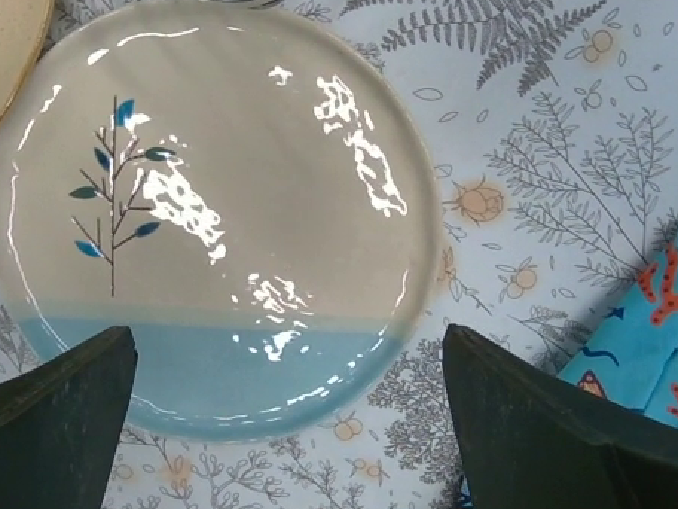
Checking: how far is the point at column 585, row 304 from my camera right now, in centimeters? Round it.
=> I'd estimate 29 centimeters.
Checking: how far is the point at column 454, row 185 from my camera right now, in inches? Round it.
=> 11 inches from the camera.
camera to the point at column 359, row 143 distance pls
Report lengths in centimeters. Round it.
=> 26 centimeters from the camera.
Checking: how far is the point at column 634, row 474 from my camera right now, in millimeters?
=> Looks like 68 millimeters.
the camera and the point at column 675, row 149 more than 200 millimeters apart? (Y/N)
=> Y
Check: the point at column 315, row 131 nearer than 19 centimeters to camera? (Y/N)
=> N
